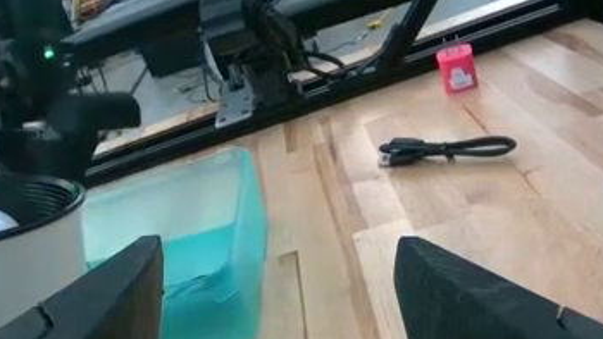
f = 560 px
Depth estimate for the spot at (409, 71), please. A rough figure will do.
The camera is 738 millimeters from the spot at (409, 71).
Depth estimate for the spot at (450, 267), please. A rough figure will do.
The camera is 93 millimeters from the spot at (450, 267).
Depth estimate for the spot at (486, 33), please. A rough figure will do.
The camera is 717 millimeters from the spot at (486, 33).
